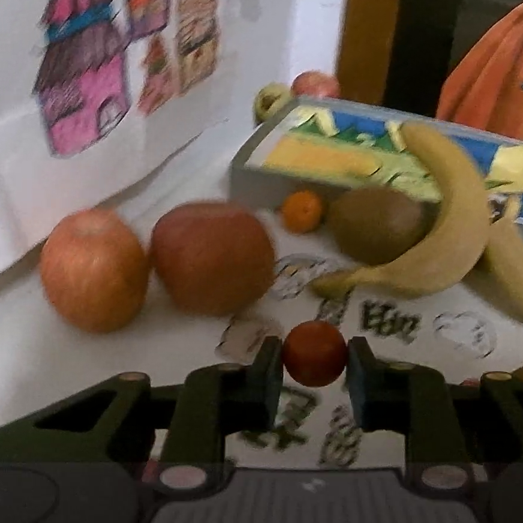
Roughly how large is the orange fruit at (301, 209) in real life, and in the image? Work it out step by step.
Actual size ≈ 3.1 cm
Endpoints: (301, 191), (301, 233)
Size in the image = 233 - 191 = 42 px
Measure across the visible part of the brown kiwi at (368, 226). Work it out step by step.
Actual size ≈ 6.1 cm
Endpoints: (337, 243), (416, 201)
Size in the image = √((416 - 337)² + (243 - 201)²) = 89 px
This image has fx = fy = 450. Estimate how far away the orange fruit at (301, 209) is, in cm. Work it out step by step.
Distance from the camera = focal length × actual size / size in the image = 450 × 3.1 / 42 = 33.2 cm
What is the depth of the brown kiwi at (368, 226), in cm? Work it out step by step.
Distance from the camera = focal length × actual size / size in the image = 450 × 6.1 / 89 = 30.8 cm
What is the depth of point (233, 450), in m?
0.17
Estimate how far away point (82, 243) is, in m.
0.20
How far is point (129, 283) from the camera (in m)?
0.21
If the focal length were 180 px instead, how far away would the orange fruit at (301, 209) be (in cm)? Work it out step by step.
Distance from the camera = focal length × actual size / size in the image = 180 × 3.1 / 42 = 13.3 cm
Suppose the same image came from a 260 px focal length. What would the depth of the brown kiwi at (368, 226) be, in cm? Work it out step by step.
Distance from the camera = focal length × actual size / size in the image = 260 × 6.1 / 89 = 17.8 cm
